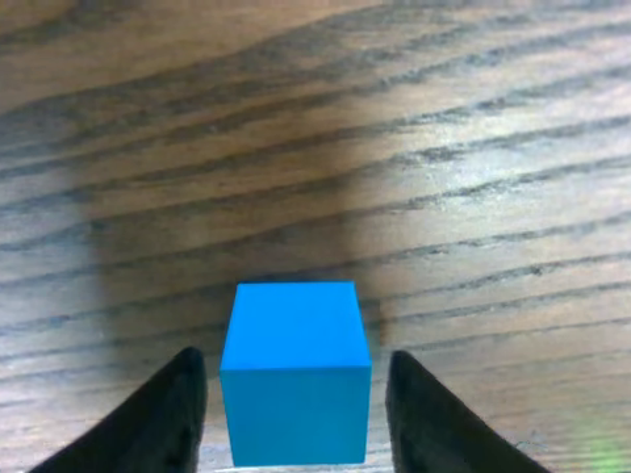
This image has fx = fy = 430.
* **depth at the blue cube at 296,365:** 7.4cm.
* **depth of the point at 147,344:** 9.9cm.
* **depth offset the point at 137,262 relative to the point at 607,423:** -2.8cm.
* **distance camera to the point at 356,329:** 8.1cm.
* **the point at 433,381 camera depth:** 7.9cm.
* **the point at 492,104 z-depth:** 7.9cm.
